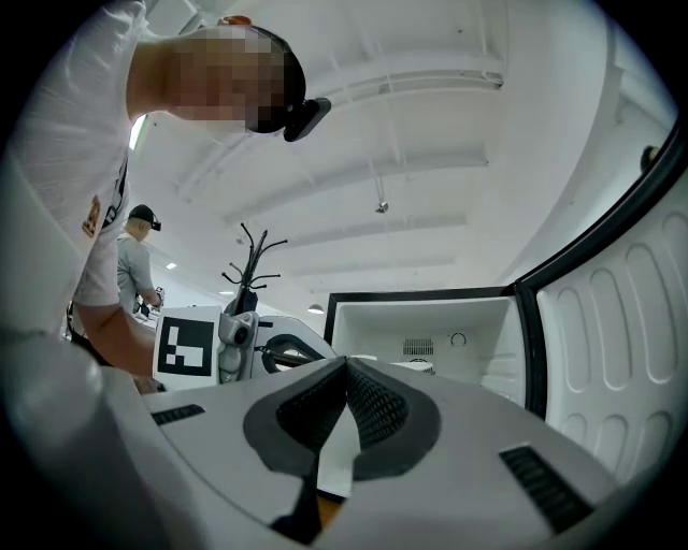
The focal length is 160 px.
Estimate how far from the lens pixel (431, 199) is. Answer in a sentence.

Pixel (431, 199) appears at a camera distance of 10.6 feet.

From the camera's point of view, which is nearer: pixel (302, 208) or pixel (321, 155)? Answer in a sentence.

Depth-wise, of pixel (302, 208) and pixel (321, 155), the nearer is pixel (321, 155).

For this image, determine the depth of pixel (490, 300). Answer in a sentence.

In this image, the depth of pixel (490, 300) is roughly 0.9 feet.

